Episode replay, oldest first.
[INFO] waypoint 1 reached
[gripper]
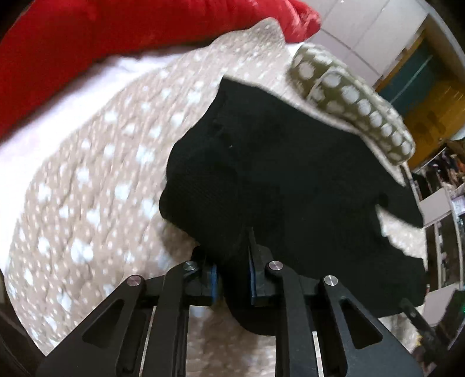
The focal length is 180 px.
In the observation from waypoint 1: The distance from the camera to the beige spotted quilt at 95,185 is 10.8cm.
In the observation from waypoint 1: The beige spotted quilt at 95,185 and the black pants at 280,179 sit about 15.7cm from each other.
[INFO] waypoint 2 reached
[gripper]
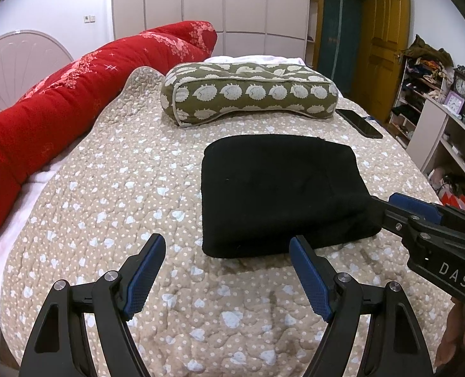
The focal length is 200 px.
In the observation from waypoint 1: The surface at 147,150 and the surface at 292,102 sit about 25.6cm from each other.
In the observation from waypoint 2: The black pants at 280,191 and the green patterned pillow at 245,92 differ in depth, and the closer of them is the black pants.
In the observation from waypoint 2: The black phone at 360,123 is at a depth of 42.9cm.
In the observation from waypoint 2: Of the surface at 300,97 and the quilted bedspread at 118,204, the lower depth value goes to the quilted bedspread at 118,204.
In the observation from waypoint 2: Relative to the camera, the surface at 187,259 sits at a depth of 18.2cm.
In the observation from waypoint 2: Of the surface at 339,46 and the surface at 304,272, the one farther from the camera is the surface at 339,46.
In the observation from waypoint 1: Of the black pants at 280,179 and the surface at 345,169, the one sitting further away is the surface at 345,169.
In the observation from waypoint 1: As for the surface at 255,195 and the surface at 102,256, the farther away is the surface at 255,195.
